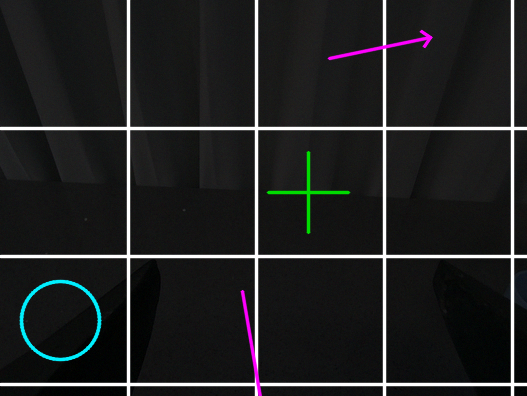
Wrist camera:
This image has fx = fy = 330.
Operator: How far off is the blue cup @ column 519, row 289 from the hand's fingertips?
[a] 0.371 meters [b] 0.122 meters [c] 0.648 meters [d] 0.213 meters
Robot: a
